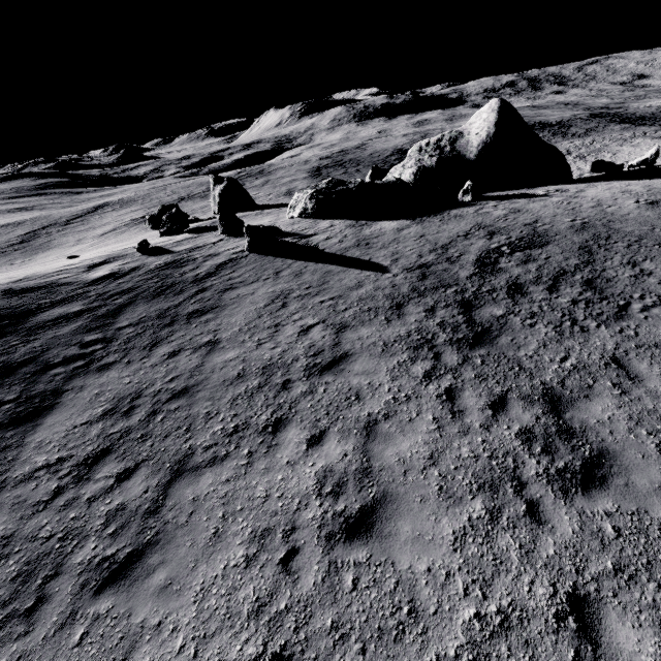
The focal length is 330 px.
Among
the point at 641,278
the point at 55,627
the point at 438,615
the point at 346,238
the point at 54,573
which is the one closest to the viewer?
the point at 438,615

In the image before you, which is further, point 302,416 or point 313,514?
point 302,416

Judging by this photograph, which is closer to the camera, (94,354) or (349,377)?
(349,377)

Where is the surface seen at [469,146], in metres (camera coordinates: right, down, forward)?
(11.18, -14.84, 26.61)

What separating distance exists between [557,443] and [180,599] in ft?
23.5

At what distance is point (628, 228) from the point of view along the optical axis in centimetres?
1381

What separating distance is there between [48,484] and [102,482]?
127cm

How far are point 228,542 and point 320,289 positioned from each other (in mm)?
8846

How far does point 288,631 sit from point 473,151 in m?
30.9

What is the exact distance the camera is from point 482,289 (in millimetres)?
11367

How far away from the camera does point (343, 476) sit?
6.46 metres

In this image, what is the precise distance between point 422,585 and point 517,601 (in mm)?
1270

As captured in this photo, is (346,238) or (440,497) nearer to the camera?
(440,497)

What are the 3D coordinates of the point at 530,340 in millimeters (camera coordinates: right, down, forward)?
(5409, 266, 8945)

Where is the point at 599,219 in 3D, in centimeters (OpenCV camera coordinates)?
(1226, -506, 1505)

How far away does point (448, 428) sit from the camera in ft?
23.1

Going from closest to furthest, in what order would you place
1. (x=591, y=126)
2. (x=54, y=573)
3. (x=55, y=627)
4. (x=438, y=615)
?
(x=438, y=615) → (x=55, y=627) → (x=54, y=573) → (x=591, y=126)

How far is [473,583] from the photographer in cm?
482

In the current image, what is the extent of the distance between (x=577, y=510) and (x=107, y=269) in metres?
20.8

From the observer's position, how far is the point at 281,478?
659 centimetres

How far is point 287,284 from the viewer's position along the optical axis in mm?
13375

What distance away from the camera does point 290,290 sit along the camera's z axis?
12.9 meters

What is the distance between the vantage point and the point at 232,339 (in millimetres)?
10695
